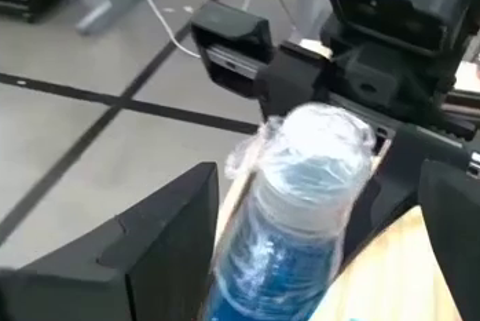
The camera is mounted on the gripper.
Relative to where the hand is now, is the bottle located at (277, 263) left or right?
left
wrist camera: gripper needs up or down to point at the bottle located at (277, 263)?
down
How far in front of the tool tip does the bottle located at (277, 263) sit along the tool axis, ignoring sideways offset? (Unit: inches)
0.6 in
